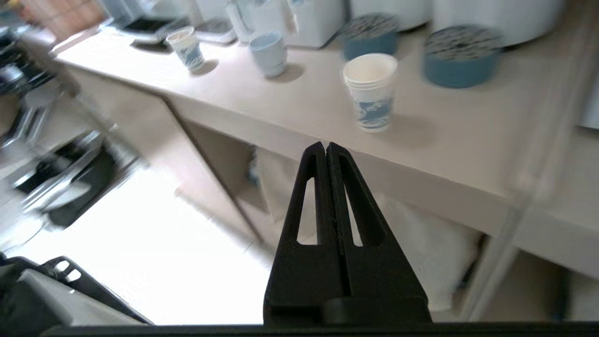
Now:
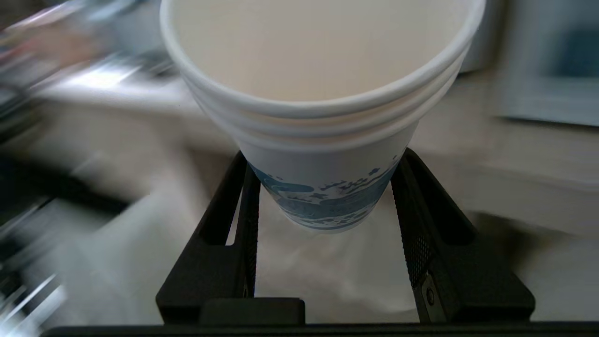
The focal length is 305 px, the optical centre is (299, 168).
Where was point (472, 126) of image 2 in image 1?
[549, 150]
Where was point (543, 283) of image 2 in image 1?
out of view
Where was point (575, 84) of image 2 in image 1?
out of view
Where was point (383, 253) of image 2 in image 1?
[418, 250]
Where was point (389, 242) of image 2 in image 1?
[425, 240]
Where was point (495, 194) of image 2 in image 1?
[570, 248]
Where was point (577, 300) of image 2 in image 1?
out of view
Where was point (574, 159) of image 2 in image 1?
out of view
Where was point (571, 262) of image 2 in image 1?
out of view
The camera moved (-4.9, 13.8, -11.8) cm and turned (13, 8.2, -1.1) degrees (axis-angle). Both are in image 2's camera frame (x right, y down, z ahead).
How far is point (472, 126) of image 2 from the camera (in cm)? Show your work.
Same point in image 1: (549, 150)
Lens distortion: small
With the camera's turn undone = (549, 150) rotated by (-13, -8.2, 1.1) degrees = (486, 222)
Disparity in y = 222 − 126 = 96 px
Pixels from centre = 222 − 168 = 54 px
Depth = (focal length × move down − pixels from centre × move ahead) / disparity = (305 × 13.8 − 54 × (-11.8)) / 96 = (4209 − (-637.2)) / 96 = 4846.2 / 96 = 50.5 cm
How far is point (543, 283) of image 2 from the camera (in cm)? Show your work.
Same point in image 1: out of view, so can't triangulate
Depth by eye ≈ 62.3 cm
